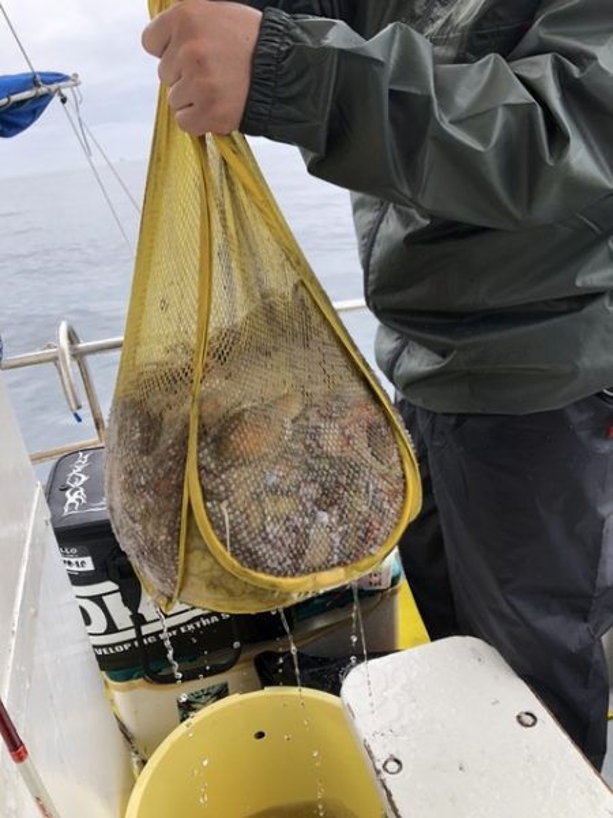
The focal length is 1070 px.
Prompt: Who's closer to the camera, the mesh netting at (x=241, y=402) or the yellow bucket at (x=259, y=761)?
Response: the mesh netting

Prompt: Is it pixel (x=414, y=544) or pixel (x=601, y=532) that's closer to the camera?
Response: pixel (x=601, y=532)

Prompt: Can you measure the yellow bucket at (x=259, y=761) to the mesh netting at (x=241, y=402)?
Response: roughly 0.68m

Prompt: At what distance from the camera does pixel (x=555, y=282) appear?
Response: roughly 1.21m

Prompt: Could you estimate how far pixel (x=414, y=371) is from the camera?
Response: roughly 1.34m

